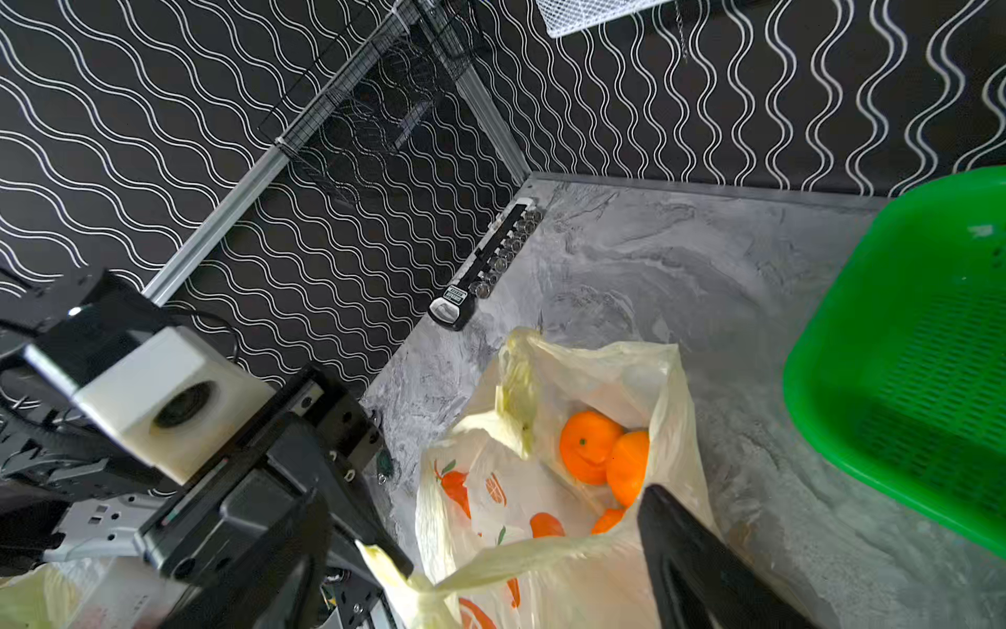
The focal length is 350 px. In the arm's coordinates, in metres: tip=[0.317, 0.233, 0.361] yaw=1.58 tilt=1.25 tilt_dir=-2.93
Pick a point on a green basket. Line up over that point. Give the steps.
Green basket: at (896, 365)
Going straight down, the gripper lands at: (691, 609)
Offset right in the image ≈ 0.231 m
Offset up in the image ≈ 0.159 m
Image right, in the arm's axes = (cos(yaw), sin(yaw)) = (cos(1.58), sin(1.58)) = (-0.009, 1.000)
Image up, in the arm's axes = (-sin(yaw), cos(yaw)) = (-1.000, -0.009)
Move = offset right · image right + offset up · image up = 0.231 · (-0.009, 1.000) + 0.159 · (-1.000, -0.009) = (-0.161, 0.230) m
Target = tip + move = (0.317, 0.233) + (-0.161, 0.230) = (0.156, 0.463) m
Distance to move = √((-0.161)² + 0.230²) = 0.281 m
Already lined up (within 0.02 m)? 0.281 ≥ 0.02, so no
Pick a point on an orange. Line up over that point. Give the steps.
Orange: at (626, 462)
Going straight down, the gripper lands at: (691, 609)
Offset right in the image ≈ -0.013 m
Offset up in the image ≈ 0.102 m
Image right, in the arm's axes = (cos(yaw), sin(yaw)) = (cos(1.58), sin(1.58)) = (-0.009, 1.000)
Image up, in the arm's axes = (-sin(yaw), cos(yaw)) = (-1.000, -0.009)
Move = offset right · image right + offset up · image up = -0.013 · (-0.009, 1.000) + 0.102 · (-1.000, -0.009) = (-0.102, -0.014) m
Target = tip + move = (0.317, 0.233) + (-0.102, -0.014) = (0.215, 0.219) m
Distance to move = √((-0.102)² + (-0.014)²) = 0.103 m
Already lined up (within 0.02 m)? 0.103 ≥ 0.02, so no
